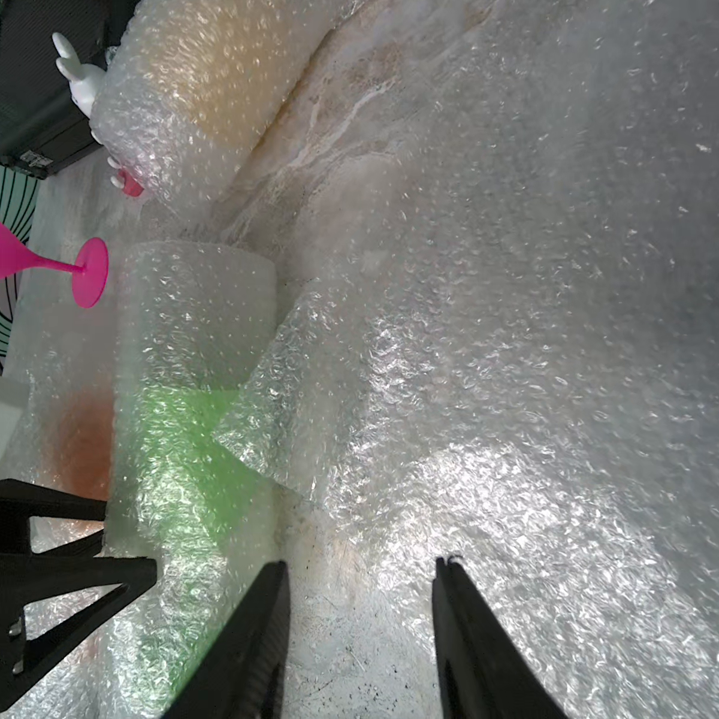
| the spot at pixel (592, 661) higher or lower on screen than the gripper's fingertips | lower |
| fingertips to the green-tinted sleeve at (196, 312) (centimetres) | 20 |
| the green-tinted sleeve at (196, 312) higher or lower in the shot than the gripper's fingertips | higher |
